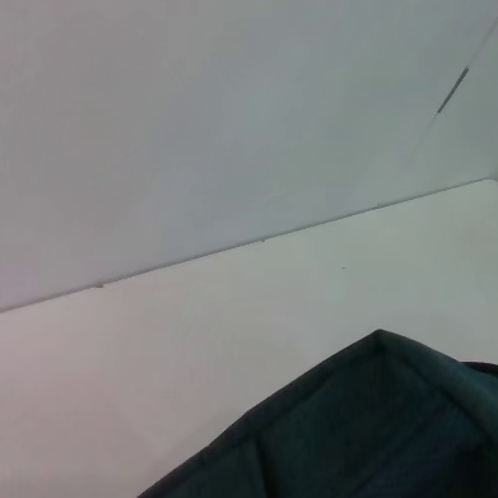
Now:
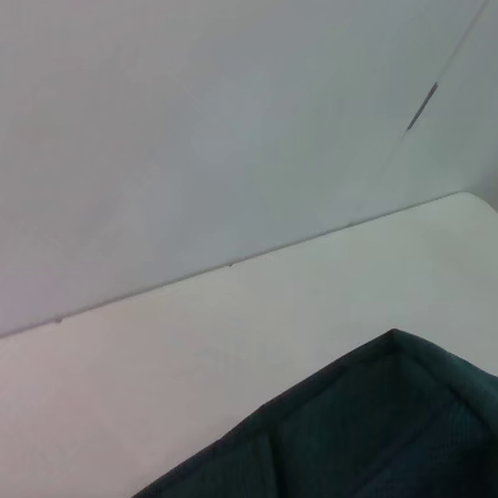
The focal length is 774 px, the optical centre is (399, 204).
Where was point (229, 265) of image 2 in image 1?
[260, 242]
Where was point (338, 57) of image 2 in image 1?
[372, 38]
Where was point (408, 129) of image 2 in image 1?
[436, 113]
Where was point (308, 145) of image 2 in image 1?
[340, 125]
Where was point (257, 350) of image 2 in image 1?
[287, 325]
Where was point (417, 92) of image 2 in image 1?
[447, 75]
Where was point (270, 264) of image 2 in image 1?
[299, 242]
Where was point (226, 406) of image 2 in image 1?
[257, 377]
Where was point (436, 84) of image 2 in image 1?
[466, 68]
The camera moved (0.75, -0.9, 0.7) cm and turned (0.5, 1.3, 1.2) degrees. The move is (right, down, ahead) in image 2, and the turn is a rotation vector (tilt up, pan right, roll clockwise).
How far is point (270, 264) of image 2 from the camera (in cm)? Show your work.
Same point in image 1: (299, 242)
Lens distortion: small
Without the rotation = (299, 242) rotated by (-0.5, -1.3, -1.2) degrees = (282, 251)
Shift in y = 251 - 264 = -13 px
Pixels from centre = 251 - 204 = 47 px
Depth = (focal length * move down - pixels from centre * move ahead) / shift = (774 * (-0.9) - 47 * 0.7) / (-13) = (-696.6 - 32.9) / (-13) = -729.5 / (-13) = 56.1 cm
